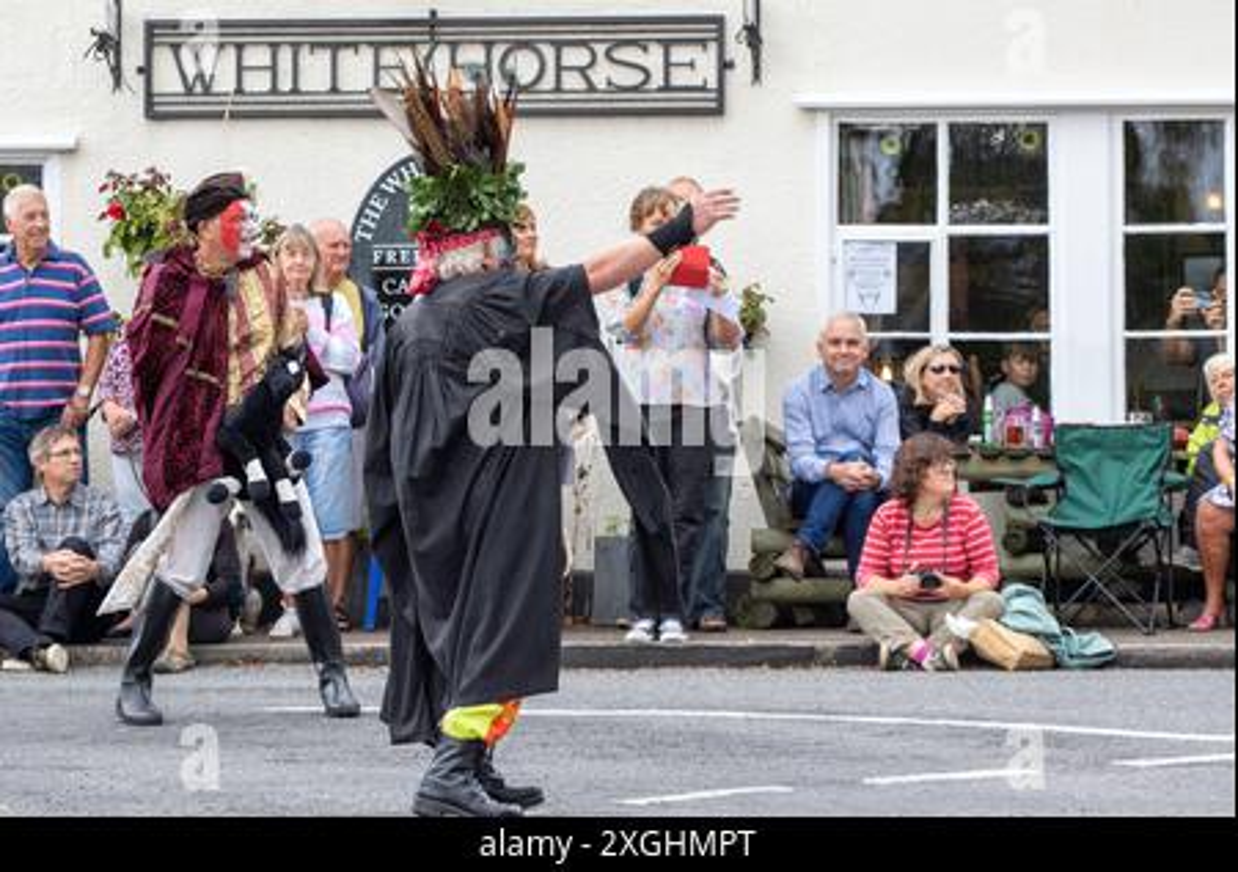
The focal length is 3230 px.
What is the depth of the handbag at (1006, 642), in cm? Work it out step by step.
Edges: (971, 633), (1053, 668)
Actual size ≈ 41.6 cm
Size in pixels = √((1053 - 971)² + (668 - 633)²) = 89 px
Distance = focal length · actual size / size in pixels = 3230 · 41.6 / 89 = 1509.8 cm
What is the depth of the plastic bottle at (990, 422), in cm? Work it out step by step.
Edges: (989, 393), (989, 444)
Actual size ≈ 29.0 cm
Size in pixels = 444 - 393 = 51 px
Distance = focal length · actual size / size in pixels = 3230 · 29.0 / 51 = 1836.7 cm
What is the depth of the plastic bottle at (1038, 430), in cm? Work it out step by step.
Edges: (1038, 406), (1037, 450)
Actual size ≈ 24.6 cm
Size in pixels = √((1038 - 1037)² + (450 - 406)²) = 44 px
Distance = focal length · actual size / size in pixels = 3230 · 24.6 / 44 = 1805.9 cm
